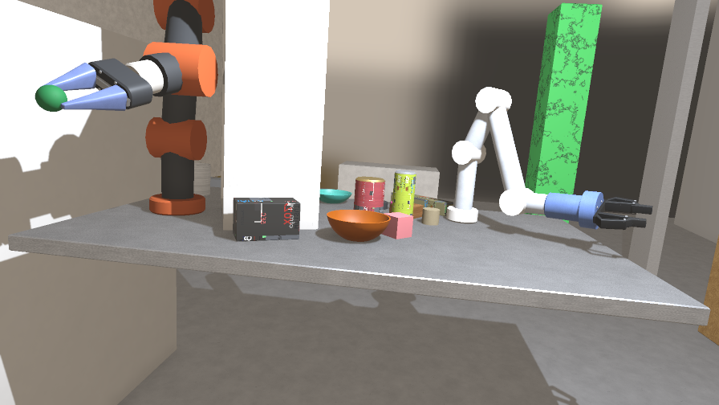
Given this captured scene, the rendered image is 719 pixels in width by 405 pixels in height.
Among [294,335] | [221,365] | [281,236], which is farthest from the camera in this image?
[294,335]

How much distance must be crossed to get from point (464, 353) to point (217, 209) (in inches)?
44.81

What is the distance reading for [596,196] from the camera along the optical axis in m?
0.91

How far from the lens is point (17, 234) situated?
78.6 cm

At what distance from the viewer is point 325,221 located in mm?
1059

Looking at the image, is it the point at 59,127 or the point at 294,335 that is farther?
the point at 294,335

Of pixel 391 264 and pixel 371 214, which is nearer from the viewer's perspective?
pixel 391 264

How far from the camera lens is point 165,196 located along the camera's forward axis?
1.02 metres

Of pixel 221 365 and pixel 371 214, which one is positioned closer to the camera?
pixel 371 214

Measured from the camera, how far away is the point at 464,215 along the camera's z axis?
1138 millimetres

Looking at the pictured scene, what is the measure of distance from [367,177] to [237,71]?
39.2 centimetres

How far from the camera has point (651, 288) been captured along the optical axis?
2.375 feet

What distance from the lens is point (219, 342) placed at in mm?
1662

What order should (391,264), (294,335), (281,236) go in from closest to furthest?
1. (391,264)
2. (281,236)
3. (294,335)

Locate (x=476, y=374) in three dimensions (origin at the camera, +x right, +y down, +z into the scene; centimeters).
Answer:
(42.4, 62.2, 156.7)

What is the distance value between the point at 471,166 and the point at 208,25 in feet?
2.44

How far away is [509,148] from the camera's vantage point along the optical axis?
104.4 centimetres

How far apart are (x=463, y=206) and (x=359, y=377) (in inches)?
29.25

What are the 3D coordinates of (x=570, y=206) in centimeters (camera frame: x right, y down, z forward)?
(46.0, 0.8, 94.3)

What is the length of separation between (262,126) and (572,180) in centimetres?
186.7

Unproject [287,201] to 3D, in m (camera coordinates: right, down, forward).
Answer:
(-0.146, -0.002, 0.878)

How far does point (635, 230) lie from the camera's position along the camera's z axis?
7.537 ft

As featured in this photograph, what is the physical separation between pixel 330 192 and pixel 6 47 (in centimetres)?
84.4
